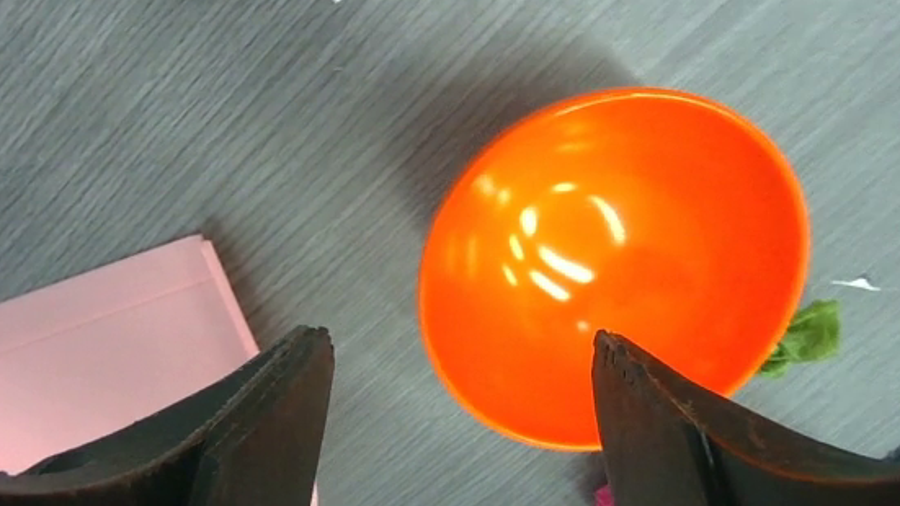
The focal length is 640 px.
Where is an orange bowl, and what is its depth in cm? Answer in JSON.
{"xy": [639, 214], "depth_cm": 19.9}
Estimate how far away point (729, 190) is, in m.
0.184
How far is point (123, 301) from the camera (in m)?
0.218
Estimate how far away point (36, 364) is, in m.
0.223
